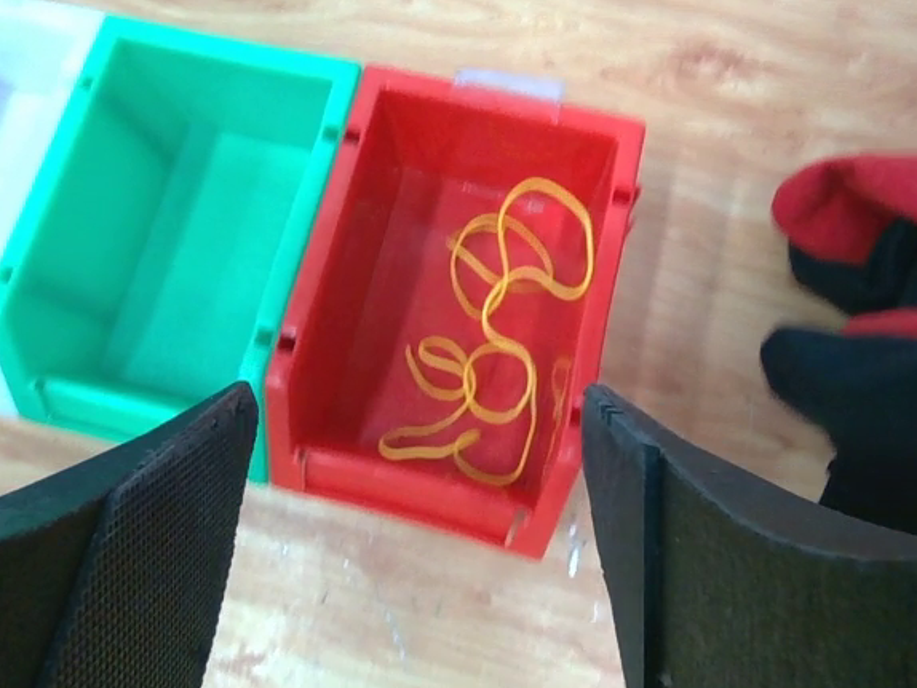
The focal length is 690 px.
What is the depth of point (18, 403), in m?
0.303
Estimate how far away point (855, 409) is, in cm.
14.5
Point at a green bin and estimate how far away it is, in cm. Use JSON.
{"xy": [136, 300], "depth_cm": 34.9}
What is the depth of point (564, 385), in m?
0.269
